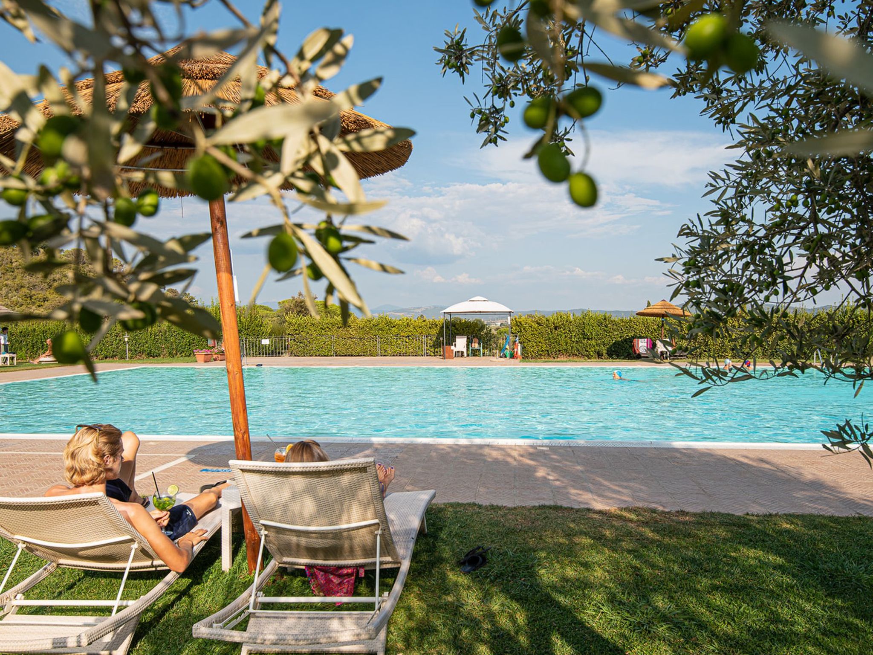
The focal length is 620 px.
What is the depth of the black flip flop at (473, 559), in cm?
455.5
